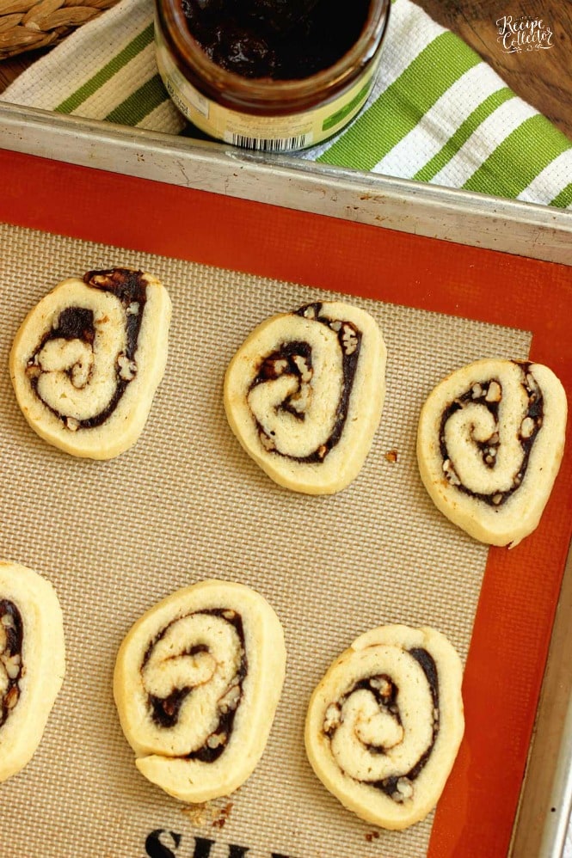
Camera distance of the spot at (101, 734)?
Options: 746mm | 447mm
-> 447mm
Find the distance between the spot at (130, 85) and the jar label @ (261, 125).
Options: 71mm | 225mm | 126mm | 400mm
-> 71mm
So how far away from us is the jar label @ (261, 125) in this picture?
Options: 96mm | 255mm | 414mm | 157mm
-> 414mm
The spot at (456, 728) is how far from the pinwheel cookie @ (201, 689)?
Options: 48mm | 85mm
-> 85mm
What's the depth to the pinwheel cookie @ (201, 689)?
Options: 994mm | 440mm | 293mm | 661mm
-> 440mm
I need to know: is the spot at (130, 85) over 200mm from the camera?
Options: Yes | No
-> Yes
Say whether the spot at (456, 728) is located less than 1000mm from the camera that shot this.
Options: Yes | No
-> Yes
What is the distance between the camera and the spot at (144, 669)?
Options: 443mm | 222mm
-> 443mm
